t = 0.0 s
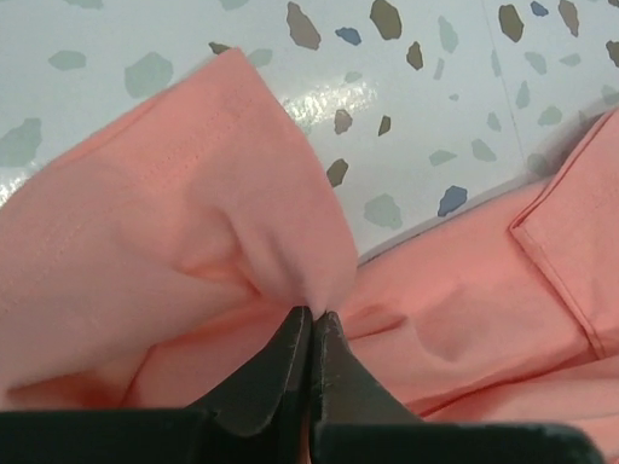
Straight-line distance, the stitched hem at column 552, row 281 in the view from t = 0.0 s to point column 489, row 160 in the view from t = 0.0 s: 68 millimeters.
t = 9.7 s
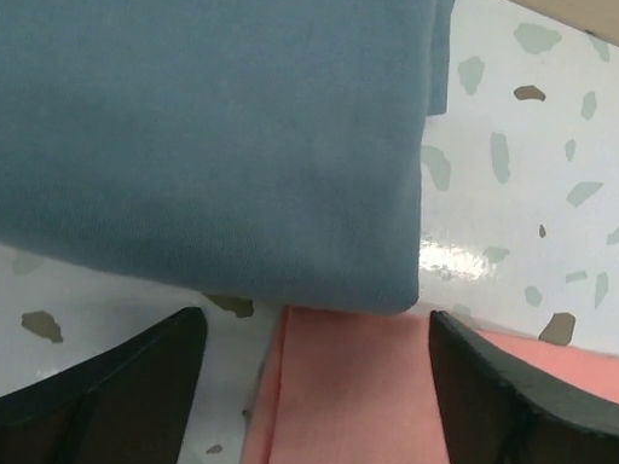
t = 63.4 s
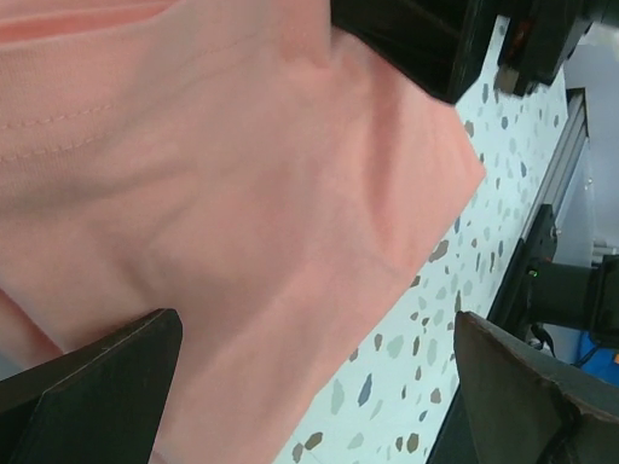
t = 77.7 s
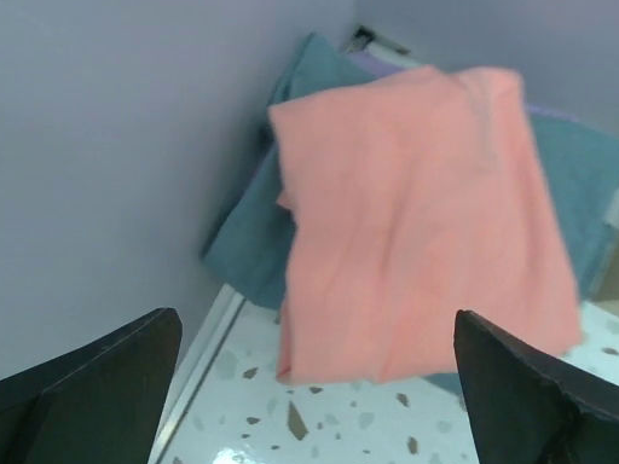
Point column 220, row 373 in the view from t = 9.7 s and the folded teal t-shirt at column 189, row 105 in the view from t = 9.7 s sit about 89 millimeters from each other.
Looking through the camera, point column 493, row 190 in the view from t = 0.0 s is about 231 millimeters away.
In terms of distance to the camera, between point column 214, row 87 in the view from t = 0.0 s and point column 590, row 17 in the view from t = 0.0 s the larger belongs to point column 590, row 17 in the view from t = 0.0 s.
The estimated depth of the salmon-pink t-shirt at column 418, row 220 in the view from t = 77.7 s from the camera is 326 millimeters.
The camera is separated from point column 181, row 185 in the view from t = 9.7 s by 110 millimeters.
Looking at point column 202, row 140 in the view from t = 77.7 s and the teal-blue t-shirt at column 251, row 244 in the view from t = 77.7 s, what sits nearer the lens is point column 202, row 140 in the view from t = 77.7 s.
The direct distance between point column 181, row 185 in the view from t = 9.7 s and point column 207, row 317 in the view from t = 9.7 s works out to 60 millimeters.
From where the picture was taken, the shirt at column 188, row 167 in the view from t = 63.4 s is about 159 millimeters away.
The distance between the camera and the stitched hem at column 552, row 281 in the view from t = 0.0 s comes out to 227 millimeters.
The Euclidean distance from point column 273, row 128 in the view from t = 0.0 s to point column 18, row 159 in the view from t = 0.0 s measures 89 millimeters.
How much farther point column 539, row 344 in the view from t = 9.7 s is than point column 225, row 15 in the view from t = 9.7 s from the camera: 71 millimeters.
